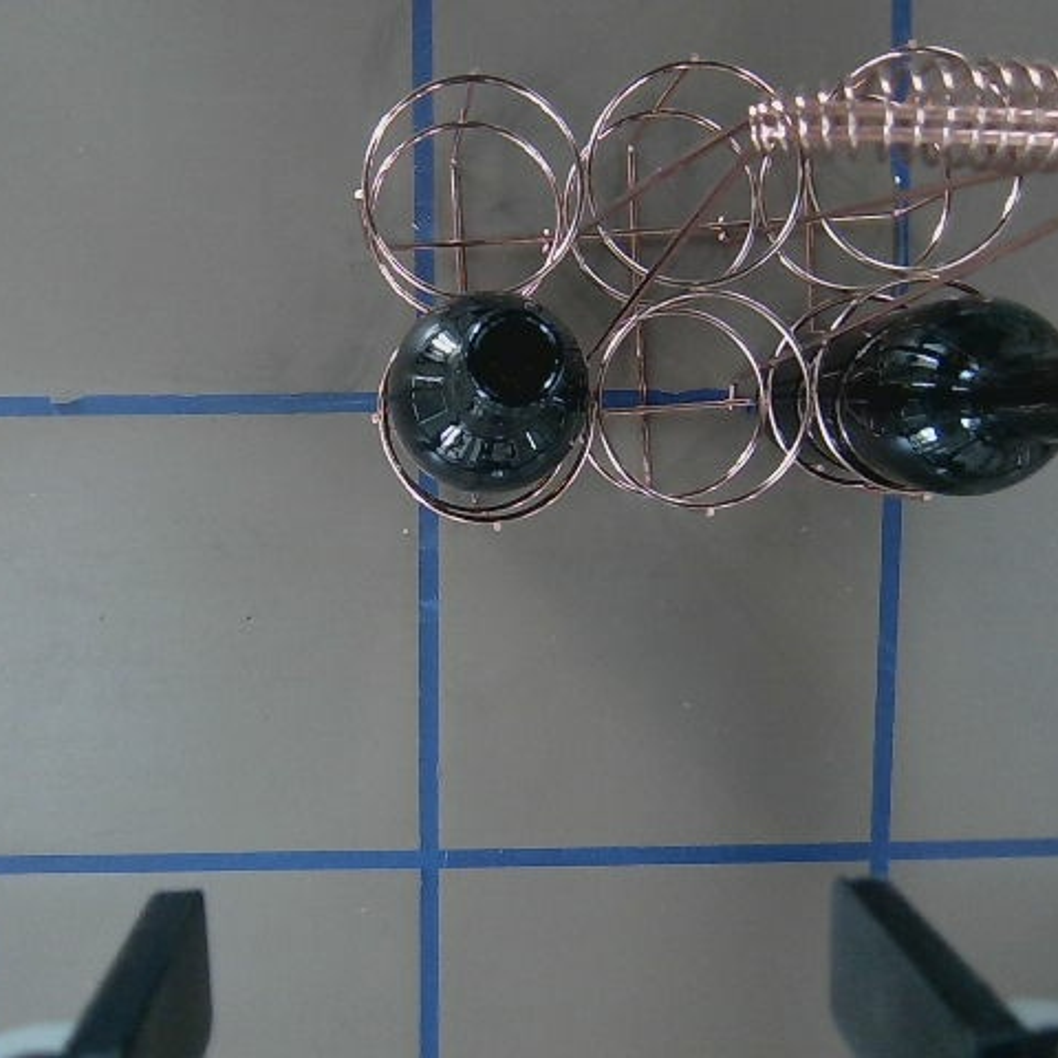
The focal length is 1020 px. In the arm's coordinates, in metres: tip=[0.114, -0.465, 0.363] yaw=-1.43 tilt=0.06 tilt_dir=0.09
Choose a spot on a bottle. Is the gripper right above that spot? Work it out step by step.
Bottle: pixel (488, 375)
Where the gripper would land: (460, 617)
Offset right in the image ≈ 0.002 m
Offset up in the image ≈ 0.095 m
Image right, in the arm's axes = (cos(yaw), sin(yaw)) = (cos(-1.43), sin(-1.43)) = (0.140, -0.990)
Image up, in the arm's axes = (-sin(yaw), cos(yaw)) = (0.990, 0.140)
Move = offset right · image right + offset up · image up = 0.002 · (0.140, -0.990) + 0.095 · (0.990, 0.140) = (0.094, 0.011) m
Target = tip + move = (0.114, -0.465) + (0.094, 0.011) = (0.208, -0.454) m
Length of the move = √(0.094² + 0.011²) = 0.095 m
Lined up (within 0.02 m)? 0.095 ≥ 0.02, so no
